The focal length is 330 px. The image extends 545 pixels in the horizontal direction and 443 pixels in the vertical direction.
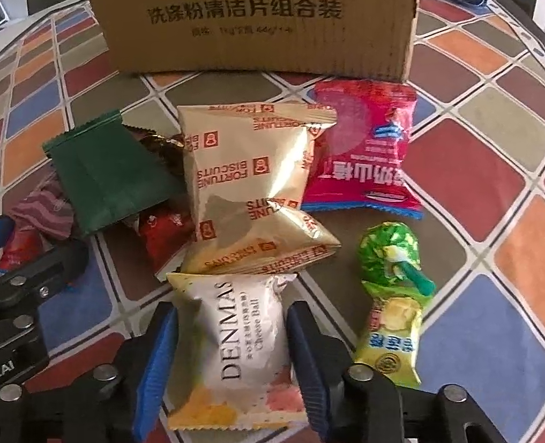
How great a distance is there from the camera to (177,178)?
145mm

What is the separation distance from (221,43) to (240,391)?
211 mm

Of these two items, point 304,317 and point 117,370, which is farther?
point 304,317

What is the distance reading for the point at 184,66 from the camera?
0.229 metres

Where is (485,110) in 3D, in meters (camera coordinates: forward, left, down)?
(0.190, -0.154, -0.077)

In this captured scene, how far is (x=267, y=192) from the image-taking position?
11.2 centimetres

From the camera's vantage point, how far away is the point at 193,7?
18.1cm

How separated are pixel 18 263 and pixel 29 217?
2.6 centimetres

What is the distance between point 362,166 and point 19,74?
470mm

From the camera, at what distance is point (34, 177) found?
0.194 meters

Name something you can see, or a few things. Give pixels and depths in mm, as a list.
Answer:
- green lollipop (388,254): 116 mm
- yellow-green candy (388,345): 106 mm
- pink packet (367,152): 140 mm

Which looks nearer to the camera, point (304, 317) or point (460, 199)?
point (304, 317)

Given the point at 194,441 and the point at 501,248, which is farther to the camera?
the point at 501,248

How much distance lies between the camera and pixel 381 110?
149mm

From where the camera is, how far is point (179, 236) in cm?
13.9

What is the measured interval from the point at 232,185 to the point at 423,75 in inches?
7.50

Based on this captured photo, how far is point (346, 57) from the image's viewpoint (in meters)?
0.196

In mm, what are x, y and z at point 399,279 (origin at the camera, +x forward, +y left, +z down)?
(117, -48, 22)
